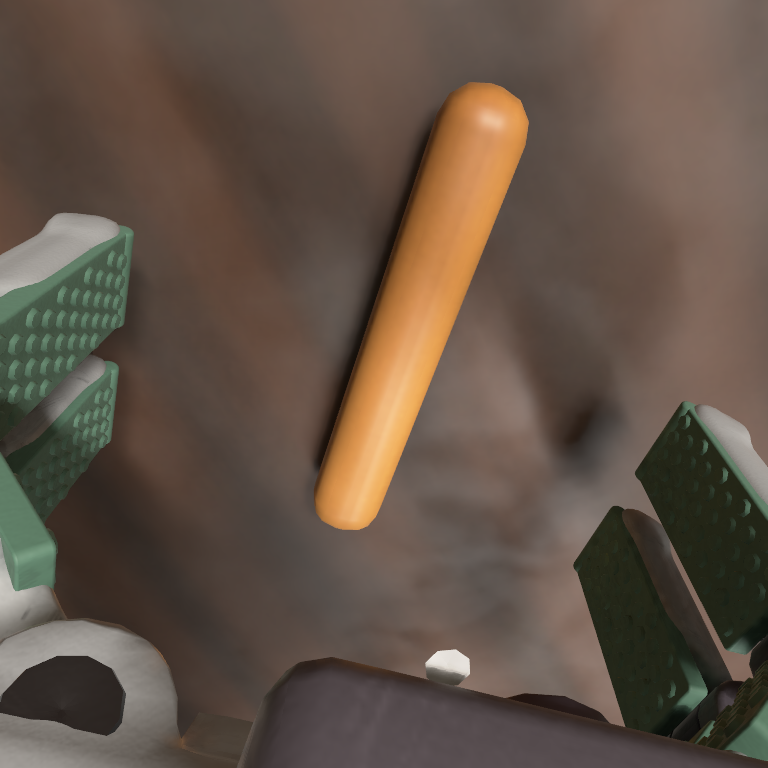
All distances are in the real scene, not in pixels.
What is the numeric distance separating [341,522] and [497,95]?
0.335 ft

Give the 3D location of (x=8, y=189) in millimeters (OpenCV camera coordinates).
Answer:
(-82, -43, 138)

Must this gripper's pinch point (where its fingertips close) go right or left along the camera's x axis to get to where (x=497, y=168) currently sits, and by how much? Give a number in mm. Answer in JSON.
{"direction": "right", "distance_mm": 21}

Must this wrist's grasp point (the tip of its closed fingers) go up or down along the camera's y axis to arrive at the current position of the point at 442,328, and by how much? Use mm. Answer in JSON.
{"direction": "up", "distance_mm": 19}

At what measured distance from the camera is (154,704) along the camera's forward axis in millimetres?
47

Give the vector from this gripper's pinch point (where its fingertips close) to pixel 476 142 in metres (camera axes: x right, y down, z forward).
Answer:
(0.017, -0.051, -0.021)

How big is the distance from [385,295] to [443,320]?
0.52 inches

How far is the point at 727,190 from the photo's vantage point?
13.4 cm

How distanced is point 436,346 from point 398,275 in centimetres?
1.8

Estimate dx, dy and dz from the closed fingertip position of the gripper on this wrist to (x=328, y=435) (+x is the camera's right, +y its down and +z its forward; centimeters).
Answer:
(-1.5, 0.6, 3.1)

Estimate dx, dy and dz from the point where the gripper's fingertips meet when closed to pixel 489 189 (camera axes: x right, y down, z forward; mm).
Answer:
(20, -44, -17)

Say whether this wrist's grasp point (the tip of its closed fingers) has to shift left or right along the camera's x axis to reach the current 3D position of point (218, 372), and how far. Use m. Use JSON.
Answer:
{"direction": "left", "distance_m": 0.042}

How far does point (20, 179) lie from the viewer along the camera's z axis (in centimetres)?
13.7

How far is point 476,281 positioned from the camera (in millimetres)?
146

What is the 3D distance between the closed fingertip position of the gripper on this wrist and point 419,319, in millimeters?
23

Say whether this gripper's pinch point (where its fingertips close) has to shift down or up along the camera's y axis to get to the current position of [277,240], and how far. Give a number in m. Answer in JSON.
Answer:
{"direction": "up", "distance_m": 0.040}

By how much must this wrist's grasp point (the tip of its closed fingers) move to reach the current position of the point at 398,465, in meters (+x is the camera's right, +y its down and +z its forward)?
(0.004, 0.015, 0.035)

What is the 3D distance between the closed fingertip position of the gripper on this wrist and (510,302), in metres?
0.041

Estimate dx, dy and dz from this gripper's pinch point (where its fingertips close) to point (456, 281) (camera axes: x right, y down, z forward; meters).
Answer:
(0.015, -0.028, -0.008)

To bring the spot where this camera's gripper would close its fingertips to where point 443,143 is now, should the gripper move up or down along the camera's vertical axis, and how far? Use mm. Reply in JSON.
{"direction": "up", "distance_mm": 52}
